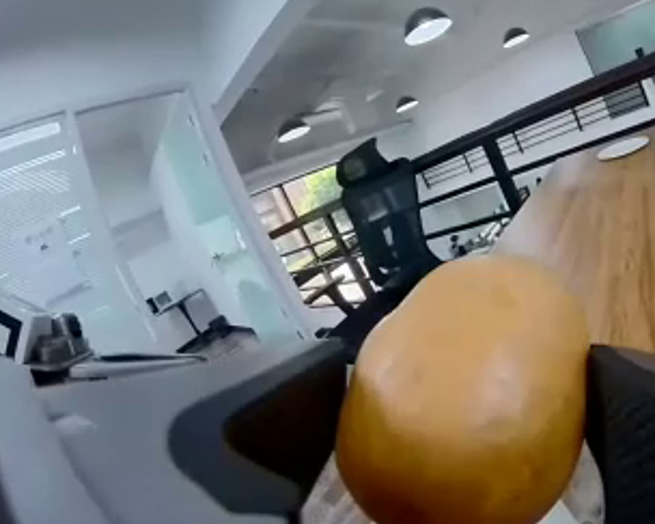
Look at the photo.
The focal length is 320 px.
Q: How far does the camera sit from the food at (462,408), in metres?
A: The food at (462,408) sits about 0.072 m away.
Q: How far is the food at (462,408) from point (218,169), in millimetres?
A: 2857 mm
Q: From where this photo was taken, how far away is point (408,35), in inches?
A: It's roughly 103.1 in from the lens.
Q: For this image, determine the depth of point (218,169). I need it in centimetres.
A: Looks like 267.5 cm.
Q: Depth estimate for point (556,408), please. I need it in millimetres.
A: 68 mm from the camera.
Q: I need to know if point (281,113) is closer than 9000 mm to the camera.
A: Yes.
